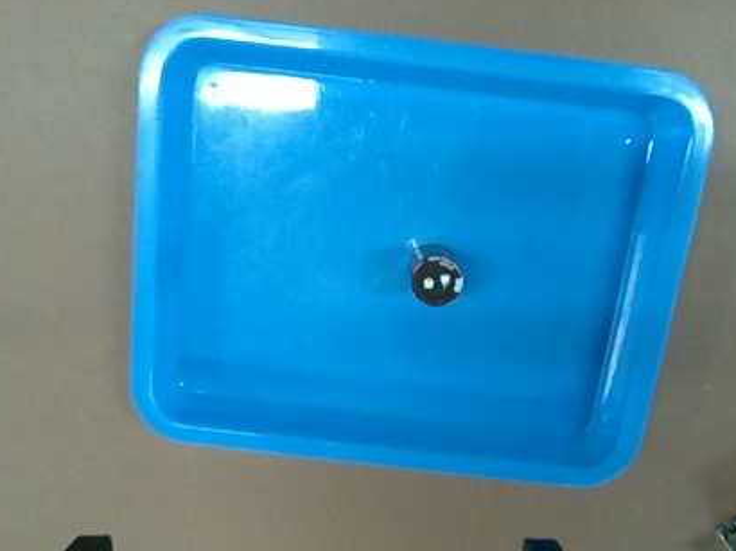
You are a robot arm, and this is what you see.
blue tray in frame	Yes.
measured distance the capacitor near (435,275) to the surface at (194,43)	19.2 centimeters.
